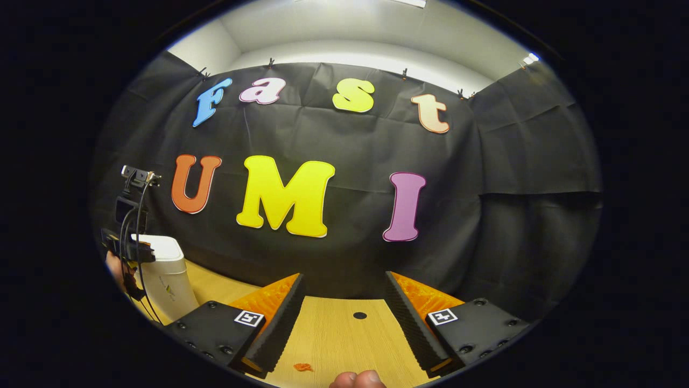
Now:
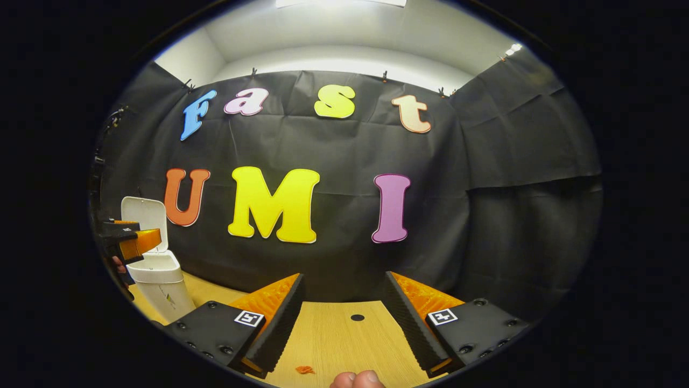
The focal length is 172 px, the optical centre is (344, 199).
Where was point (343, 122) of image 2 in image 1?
[361, 116]
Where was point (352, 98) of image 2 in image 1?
[371, 93]
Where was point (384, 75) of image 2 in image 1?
[404, 73]
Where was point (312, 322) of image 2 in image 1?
[314, 319]
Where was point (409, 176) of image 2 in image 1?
[425, 176]
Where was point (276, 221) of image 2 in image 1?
[287, 213]
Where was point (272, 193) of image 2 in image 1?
[285, 184]
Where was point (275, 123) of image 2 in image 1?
[291, 113]
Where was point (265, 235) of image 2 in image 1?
[274, 226]
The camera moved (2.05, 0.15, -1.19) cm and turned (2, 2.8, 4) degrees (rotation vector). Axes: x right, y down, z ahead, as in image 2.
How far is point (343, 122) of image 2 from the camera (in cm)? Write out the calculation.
Match in image 1: (361, 116)
Lens distortion: too large to triangulate
Estimated depth ≈ 71.3 cm
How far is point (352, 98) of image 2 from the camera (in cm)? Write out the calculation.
Match in image 1: (371, 93)
Lens distortion: too large to triangulate
Estimated depth ≈ 74.3 cm
